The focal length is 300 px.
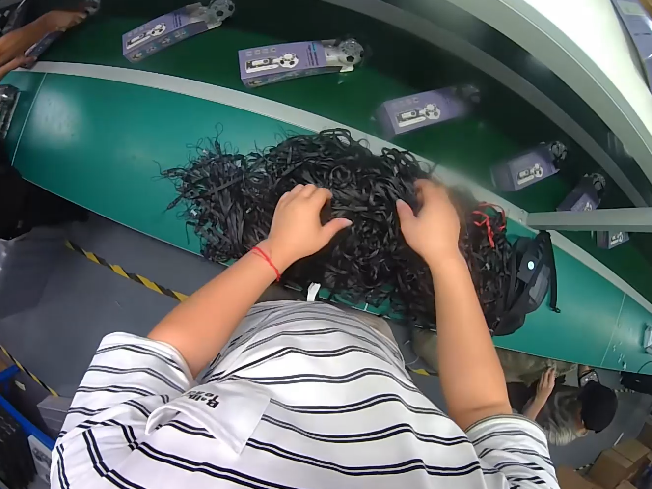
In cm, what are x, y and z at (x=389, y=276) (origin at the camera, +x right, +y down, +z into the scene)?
(13.3, 6.6, 62.1)

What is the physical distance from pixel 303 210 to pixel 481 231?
0.44 metres

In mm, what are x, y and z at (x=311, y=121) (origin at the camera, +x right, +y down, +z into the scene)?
(-33, -274, 635)

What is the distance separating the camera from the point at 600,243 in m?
0.77

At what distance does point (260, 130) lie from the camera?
2.085 feet

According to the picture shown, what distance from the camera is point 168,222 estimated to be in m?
0.64

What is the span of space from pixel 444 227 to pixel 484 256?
30.8 cm

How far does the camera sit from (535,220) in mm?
702

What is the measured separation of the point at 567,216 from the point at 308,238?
75.3 centimetres

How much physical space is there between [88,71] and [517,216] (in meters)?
1.35

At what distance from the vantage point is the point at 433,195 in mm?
434

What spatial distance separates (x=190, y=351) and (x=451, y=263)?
14.78 inches

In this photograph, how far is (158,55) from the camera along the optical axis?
61.5cm

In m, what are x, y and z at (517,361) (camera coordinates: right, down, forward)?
(0.858, 0.525, 1.079)

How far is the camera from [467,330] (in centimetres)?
36.3

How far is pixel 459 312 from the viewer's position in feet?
1.21

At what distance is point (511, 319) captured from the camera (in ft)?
2.20
